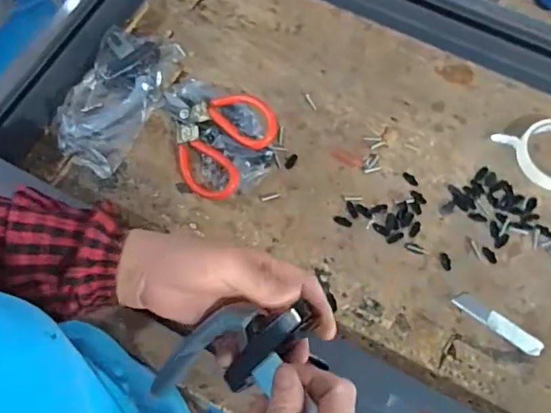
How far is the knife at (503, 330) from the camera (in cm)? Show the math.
Edges: (455, 297), (541, 353)
Physical size across the view ≈ 11.6 cm
Apparent size = √((541 − 455)² + (353 − 297)²) = 103 px
Focal length ≈ 510 px
Depth = focal length × physical size ÷ apparent size = 510 × 11.6 ÷ 103 = 57.4 cm
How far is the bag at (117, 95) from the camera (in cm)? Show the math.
Edges: (154, 37), (75, 164)
Physical size across the view ≈ 19.6 cm
Apparent size = √((154 − 75)² + (164 − 37)²) = 150 px
Depth = focal length × physical size ÷ apparent size = 510 × 19.6 ÷ 150 = 66.6 cm
